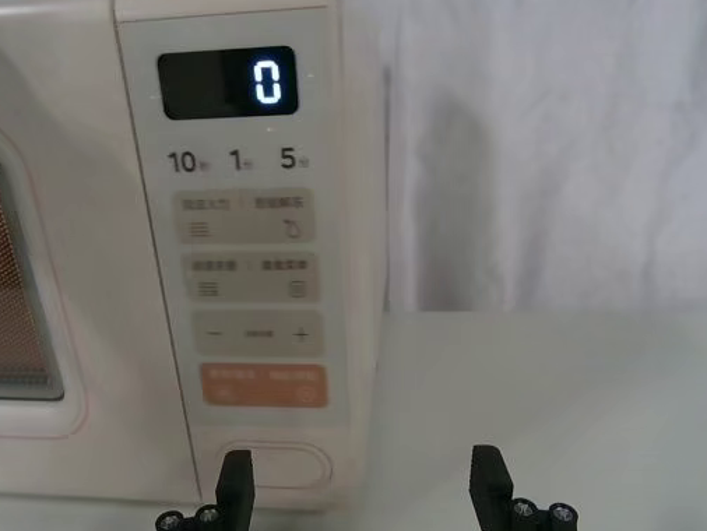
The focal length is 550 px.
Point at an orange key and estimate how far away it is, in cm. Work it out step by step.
Pixel: (263, 386)
Edge pixels: (201, 385), (327, 385)
Apparent size = 327 - 201 = 126 px
Real size ≈ 5.9 cm
Distance from the camera = focal length * real size / apparent size = 550 * 5.9 / 126 = 25.8 cm
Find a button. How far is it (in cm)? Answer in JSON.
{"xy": [277, 466], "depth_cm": 27.0}
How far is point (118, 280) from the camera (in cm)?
24.1
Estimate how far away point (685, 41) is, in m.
0.484
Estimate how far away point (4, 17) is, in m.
0.204
